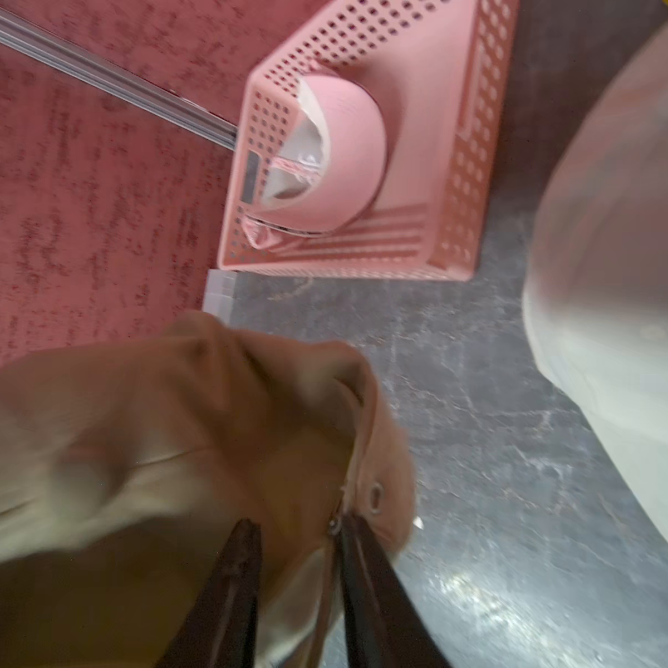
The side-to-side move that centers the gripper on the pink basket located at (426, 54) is 12.6cm to the right.
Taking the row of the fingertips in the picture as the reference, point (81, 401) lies above it.
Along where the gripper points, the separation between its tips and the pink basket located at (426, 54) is 38.0cm.
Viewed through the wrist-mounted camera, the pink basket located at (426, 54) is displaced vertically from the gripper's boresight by 14.7cm up.
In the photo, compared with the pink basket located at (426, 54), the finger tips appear lower.
